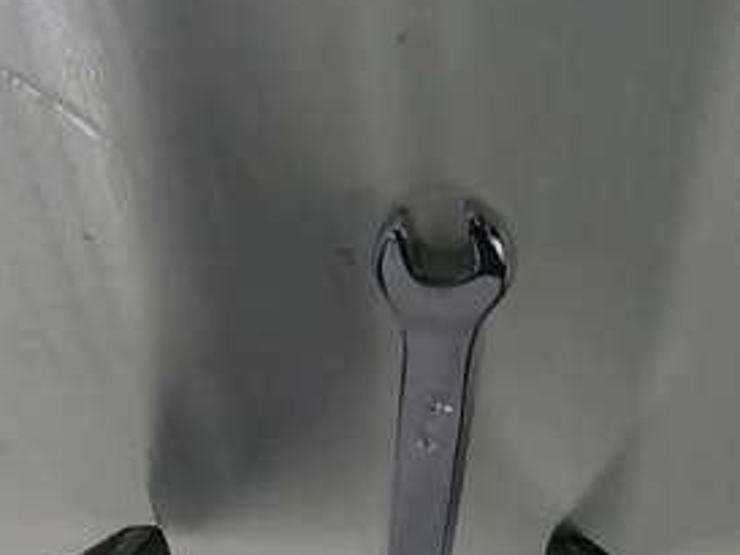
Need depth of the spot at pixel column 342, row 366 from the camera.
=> It's roughly 12.4 centimeters from the lens.
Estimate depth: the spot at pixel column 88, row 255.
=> 11.7 centimeters from the camera.
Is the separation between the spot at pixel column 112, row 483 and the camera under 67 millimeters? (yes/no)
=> no
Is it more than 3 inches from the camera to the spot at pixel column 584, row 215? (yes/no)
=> yes
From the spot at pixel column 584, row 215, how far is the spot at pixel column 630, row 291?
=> About 1.1 centimeters.
